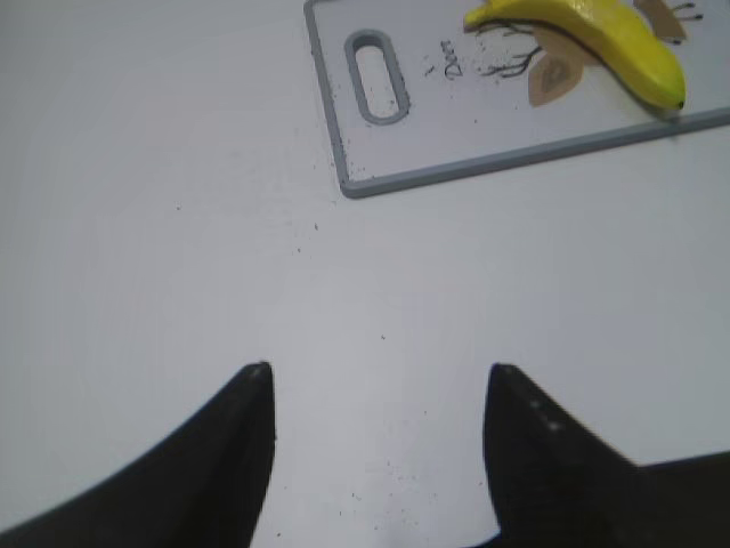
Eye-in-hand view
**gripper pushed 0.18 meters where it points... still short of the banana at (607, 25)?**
Yes.

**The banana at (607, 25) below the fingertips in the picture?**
No.

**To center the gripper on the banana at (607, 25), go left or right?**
Should be right.

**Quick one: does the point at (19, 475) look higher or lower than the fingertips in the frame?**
The point at (19, 475) is lower in the frame.

